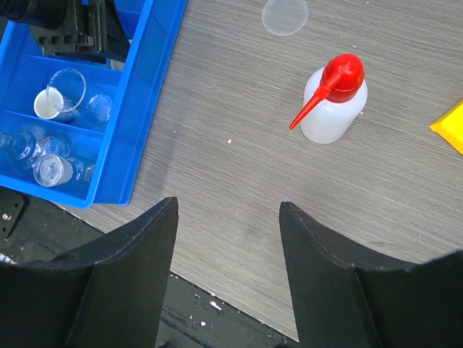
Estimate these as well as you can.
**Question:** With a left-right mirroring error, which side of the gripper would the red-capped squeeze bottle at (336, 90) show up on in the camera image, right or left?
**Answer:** left

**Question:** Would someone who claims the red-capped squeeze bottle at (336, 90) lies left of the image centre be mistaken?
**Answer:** yes

